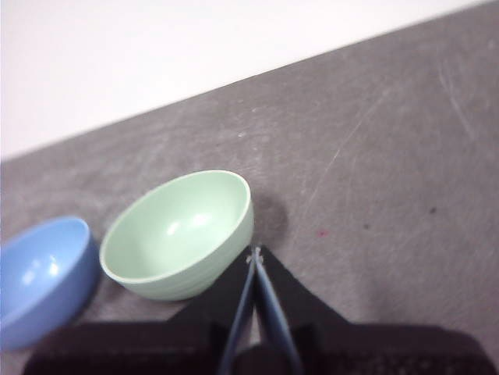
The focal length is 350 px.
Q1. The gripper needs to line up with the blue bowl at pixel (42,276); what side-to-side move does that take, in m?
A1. Best guess: 0.230 m to the left.

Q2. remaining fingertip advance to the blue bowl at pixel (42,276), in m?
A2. Roughly 0.205 m.

